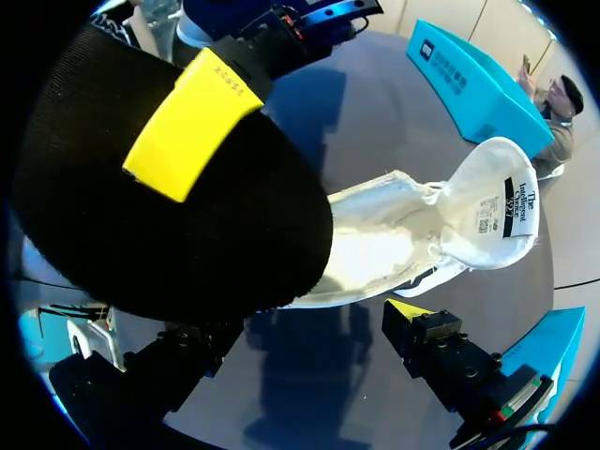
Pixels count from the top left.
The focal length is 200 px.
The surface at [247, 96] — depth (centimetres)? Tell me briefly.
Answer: I'd estimate 4.3 centimeters.
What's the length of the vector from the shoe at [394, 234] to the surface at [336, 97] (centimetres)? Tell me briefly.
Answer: About 24.5 centimeters apart.
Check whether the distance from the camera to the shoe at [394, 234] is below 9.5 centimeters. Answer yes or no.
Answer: no
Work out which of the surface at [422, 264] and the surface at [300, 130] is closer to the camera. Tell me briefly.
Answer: the surface at [422, 264]
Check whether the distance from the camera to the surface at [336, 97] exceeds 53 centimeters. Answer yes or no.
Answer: no
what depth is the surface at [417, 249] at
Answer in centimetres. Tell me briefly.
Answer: Roughly 20.1 centimeters from the viewpoint.
